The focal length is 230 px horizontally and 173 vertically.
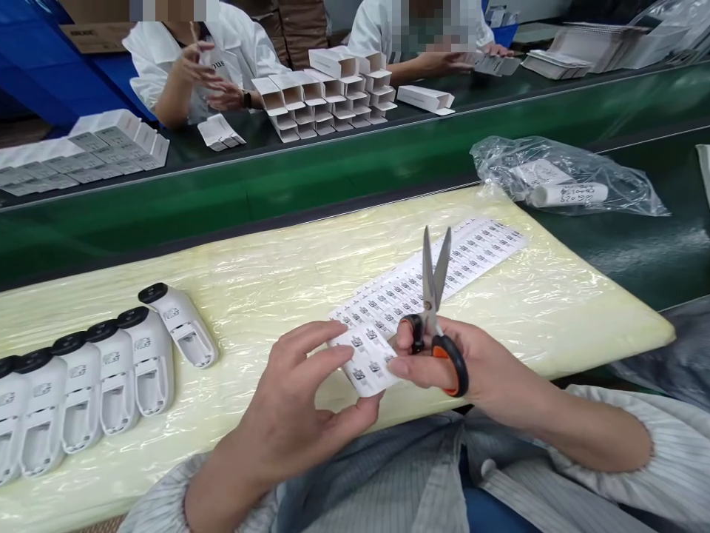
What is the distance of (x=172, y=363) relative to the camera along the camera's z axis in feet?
0.89

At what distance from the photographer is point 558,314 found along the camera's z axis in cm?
27.6

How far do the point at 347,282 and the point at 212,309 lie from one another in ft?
0.61

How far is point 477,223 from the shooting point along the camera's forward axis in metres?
0.35

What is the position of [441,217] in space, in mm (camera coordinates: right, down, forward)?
(136, -104, 365)

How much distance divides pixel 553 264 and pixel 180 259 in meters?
0.54

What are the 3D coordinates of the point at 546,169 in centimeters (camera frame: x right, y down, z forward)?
(34.0, -22.9, 40.6)

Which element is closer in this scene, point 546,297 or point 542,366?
point 542,366

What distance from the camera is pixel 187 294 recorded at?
0.32 meters

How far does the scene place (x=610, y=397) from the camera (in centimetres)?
19.7

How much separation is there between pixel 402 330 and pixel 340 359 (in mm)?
73

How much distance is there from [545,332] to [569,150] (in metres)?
0.34

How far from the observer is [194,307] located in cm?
30.7

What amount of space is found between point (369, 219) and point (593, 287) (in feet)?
1.05

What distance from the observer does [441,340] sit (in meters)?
0.16

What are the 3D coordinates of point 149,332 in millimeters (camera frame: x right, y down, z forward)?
(-247, 104, 275)

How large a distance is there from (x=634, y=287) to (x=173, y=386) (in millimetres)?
585

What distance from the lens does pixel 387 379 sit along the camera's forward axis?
17.9 centimetres

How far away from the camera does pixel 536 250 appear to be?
12.95 inches
